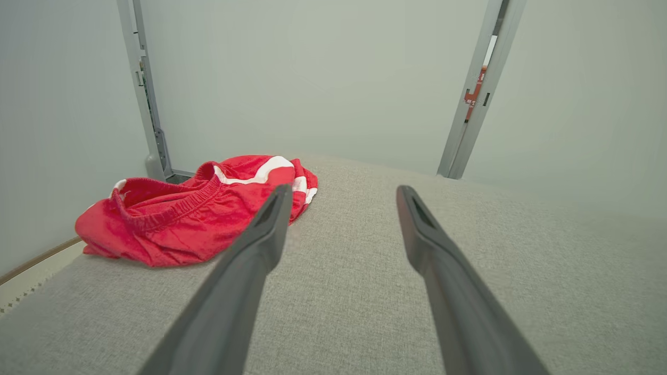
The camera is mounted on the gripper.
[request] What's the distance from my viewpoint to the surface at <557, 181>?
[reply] 29 in.
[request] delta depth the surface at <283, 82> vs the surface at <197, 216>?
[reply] 19 in.
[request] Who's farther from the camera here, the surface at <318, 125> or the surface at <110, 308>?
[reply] The surface at <318, 125>.
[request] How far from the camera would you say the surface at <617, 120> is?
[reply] 25 in.
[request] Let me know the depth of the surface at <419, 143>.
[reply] 30 in.
